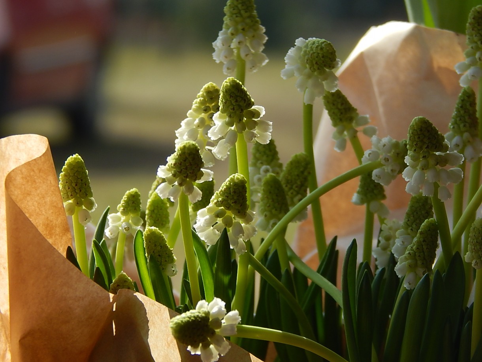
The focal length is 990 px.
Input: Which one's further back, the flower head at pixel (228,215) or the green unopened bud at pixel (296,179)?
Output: The green unopened bud
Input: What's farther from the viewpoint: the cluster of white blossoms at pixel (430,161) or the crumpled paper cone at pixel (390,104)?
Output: The crumpled paper cone
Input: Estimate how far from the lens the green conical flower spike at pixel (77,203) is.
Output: 41.3 cm
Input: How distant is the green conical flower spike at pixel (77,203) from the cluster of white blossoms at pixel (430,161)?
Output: 14.6 cm
